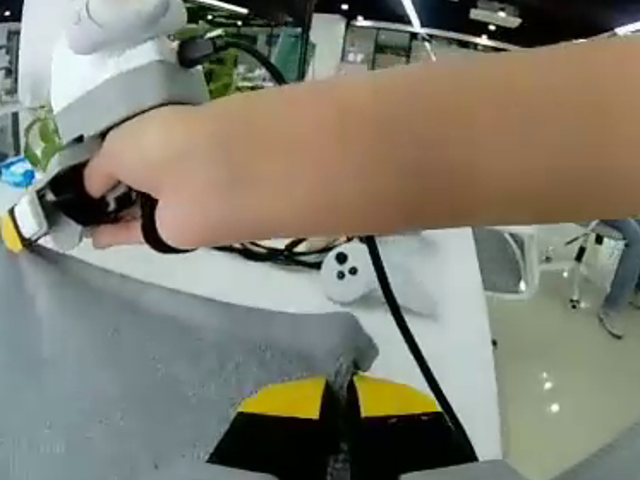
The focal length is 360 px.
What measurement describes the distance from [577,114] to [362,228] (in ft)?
0.238

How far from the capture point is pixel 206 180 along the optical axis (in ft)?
0.369

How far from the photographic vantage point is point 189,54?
0.147 m

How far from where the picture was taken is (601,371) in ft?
4.234

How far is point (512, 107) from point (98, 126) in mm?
159

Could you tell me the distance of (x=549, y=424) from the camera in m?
1.079

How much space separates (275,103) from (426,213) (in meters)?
0.055

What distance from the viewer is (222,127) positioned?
4.21 inches

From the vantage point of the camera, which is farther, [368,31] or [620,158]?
[368,31]

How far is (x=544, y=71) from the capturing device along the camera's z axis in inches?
3.16

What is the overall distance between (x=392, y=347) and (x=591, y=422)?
1.419 metres

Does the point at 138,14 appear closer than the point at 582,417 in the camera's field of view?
Yes

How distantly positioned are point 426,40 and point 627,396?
5871 millimetres

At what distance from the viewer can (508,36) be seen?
5.036 meters

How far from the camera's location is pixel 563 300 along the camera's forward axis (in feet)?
5.932

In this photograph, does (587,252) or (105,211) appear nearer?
(105,211)

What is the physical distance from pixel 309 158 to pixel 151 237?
0.341ft

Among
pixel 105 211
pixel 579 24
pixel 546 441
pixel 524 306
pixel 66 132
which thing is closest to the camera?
pixel 66 132

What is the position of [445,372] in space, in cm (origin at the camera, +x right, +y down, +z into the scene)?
(11.3, 12.5, 30.7)

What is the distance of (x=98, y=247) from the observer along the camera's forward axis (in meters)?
0.189

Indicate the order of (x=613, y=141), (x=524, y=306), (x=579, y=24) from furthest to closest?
(x=579, y=24) > (x=524, y=306) > (x=613, y=141)

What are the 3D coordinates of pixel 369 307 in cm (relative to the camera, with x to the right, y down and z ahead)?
(5.4, 7.5, 39.5)

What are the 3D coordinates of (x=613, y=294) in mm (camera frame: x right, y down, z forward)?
(1819, 386, 1719)
